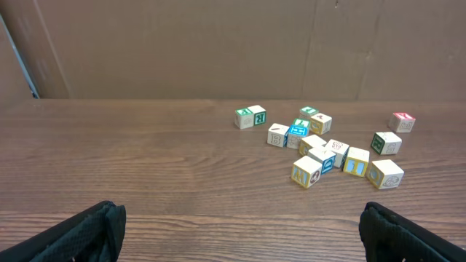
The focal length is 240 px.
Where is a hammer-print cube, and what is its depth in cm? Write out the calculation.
Location: (402, 120)
Opposite edges: (402, 113), (402, 132)
Span in pixels = 132 - 113 = 19 px
Physical span ≈ 3.8 cm
Depth = focal length · physical span / span in pixels = 240 · 3.8 / 19 = 48.0 cm
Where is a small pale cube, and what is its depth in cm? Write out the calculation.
Location: (386, 174)
Opposite edges: (380, 188), (390, 160)
Span in pixels = √((390 - 380)² + (188 - 160)²) = 30 px
Physical span ≈ 4.3 cm
Depth = focal length · physical span / span in pixels = 240 · 4.3 / 30 = 34.4 cm
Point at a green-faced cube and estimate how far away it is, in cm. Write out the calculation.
Location: (386, 144)
Opposite edges: (386, 132), (386, 154)
Span in pixels = 154 - 132 = 22 px
Physical span ≈ 3.9 cm
Depth = focal length · physical span / span in pixels = 240 · 3.9 / 22 = 42.5 cm
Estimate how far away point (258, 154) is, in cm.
40.9
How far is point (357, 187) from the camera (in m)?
0.339
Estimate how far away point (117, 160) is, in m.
0.397
